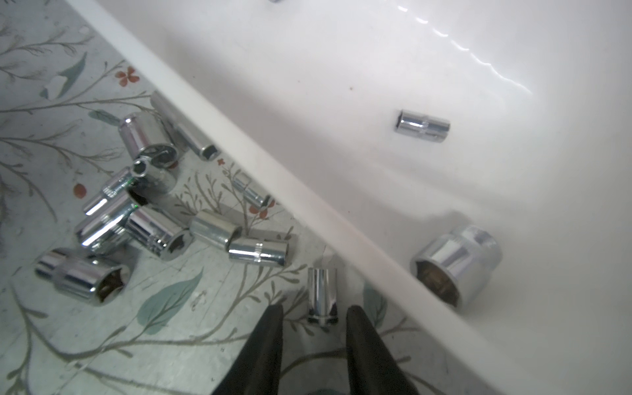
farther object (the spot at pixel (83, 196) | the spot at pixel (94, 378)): The spot at pixel (83, 196)
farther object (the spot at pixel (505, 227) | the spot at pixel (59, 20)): The spot at pixel (59, 20)
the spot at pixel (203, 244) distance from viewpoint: 11.0 centimetres
